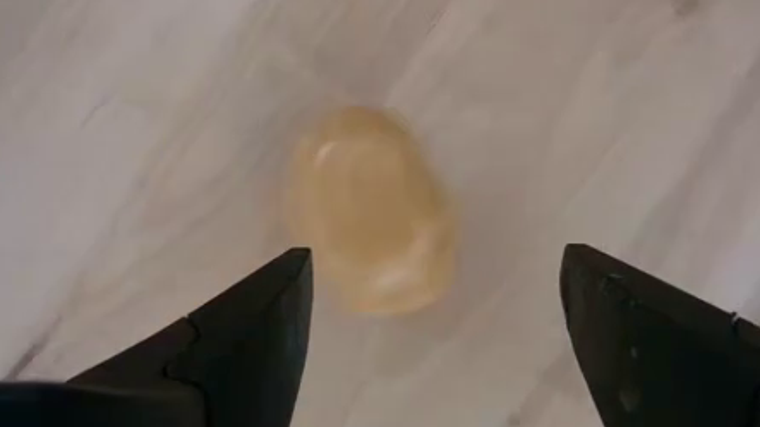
Q1. lateral offset of the tan potato at (369, 210) from the end effector's fingertips. Report lengths in centimeters.
A1. 1.1 centimeters to the left

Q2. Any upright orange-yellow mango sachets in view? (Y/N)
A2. N

